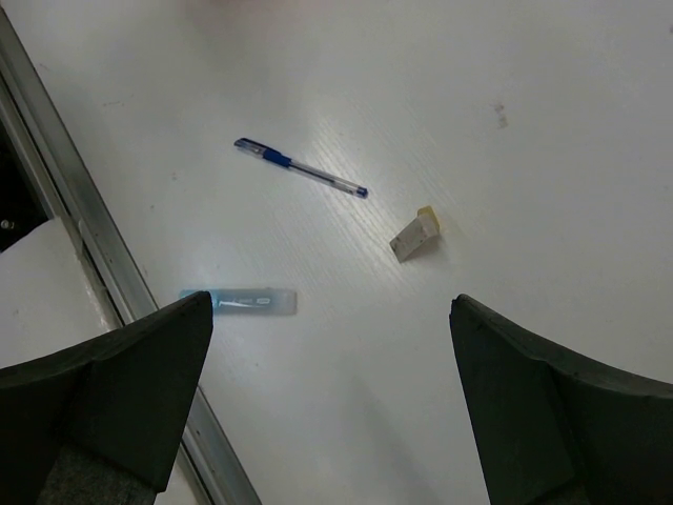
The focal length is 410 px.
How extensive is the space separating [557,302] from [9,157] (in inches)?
23.70

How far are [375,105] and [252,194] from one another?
152mm

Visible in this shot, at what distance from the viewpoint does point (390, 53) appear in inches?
16.45

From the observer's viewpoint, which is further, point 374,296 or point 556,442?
point 374,296

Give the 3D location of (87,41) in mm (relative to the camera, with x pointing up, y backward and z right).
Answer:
(253, -496, -314)

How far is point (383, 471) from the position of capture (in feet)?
1.163

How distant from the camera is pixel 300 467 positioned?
0.368 meters

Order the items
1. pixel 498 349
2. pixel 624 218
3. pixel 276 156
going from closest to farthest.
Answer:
pixel 498 349
pixel 624 218
pixel 276 156

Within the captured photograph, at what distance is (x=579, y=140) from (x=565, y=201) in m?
0.059

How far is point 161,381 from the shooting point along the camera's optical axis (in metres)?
0.109

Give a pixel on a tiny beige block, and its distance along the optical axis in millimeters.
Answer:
[415, 235], 345 millimeters

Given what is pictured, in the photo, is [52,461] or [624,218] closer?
[52,461]

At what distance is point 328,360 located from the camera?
379 mm

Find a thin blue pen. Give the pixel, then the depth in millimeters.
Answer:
(300,167), 415 millimeters

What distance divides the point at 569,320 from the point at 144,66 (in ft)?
1.697

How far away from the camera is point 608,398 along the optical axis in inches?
2.36

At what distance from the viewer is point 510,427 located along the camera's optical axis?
94 mm

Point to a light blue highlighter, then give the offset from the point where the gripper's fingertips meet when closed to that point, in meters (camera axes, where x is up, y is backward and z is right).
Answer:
(240, 301), offset (-0.030, -0.243, -0.094)

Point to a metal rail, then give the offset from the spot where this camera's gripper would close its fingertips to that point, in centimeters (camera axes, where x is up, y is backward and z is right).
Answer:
(96, 242), offset (2.7, -30.0, -26.8)

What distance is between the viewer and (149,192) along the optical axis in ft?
1.458

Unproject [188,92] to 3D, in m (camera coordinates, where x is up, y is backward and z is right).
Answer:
(0.175, -0.456, -0.175)
